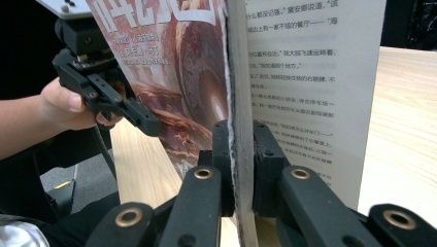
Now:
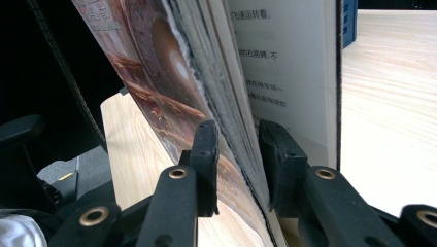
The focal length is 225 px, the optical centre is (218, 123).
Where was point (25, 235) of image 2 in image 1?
[31, 242]
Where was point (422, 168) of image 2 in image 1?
[405, 198]
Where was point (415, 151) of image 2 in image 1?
[400, 182]
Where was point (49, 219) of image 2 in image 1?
[53, 228]
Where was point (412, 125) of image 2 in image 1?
[398, 157]
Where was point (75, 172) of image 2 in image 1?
[72, 181]
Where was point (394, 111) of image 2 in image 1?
[383, 143]
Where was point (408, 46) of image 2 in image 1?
[398, 83]
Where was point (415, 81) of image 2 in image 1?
[403, 116]
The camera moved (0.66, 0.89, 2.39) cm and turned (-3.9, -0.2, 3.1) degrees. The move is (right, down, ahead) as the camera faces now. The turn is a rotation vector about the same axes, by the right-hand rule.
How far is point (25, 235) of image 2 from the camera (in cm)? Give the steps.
Same point in image 1: (31, 242)
Lens distortion: small
With the camera's turn undone = (31, 242) rotated by (3.9, 0.2, -3.1) degrees = (45, 232)
Parallax in x = 45 - 25 = 20 px
Pixels from centre = 45 - 218 = -173 px
Depth = (focal length × move right - pixels from centre × move ahead) / parallax = (225 × 0.66 - (-173) × 2.39) / 20 = (148.5 - (-413.47)) / 20 = 561.97 / 20 = 28.1 cm
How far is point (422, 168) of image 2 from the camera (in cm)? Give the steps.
Same point in image 1: (405, 198)
Lens distortion: small
With the camera's turn undone = (405, 198) rotated by (3.9, 0.2, -3.1) degrees = (406, 172)
Parallax in x = 406 - 422 = -16 px
Pixels from centre = 406 - 218 = 188 px
Depth = (focal length × move right - pixels from centre × move ahead) / parallax = (225 × 0.66 - 188 × 2.39) / (-16) = (148.5 - 449.32) / (-16) = -300.82 / (-16) = 18.8 cm
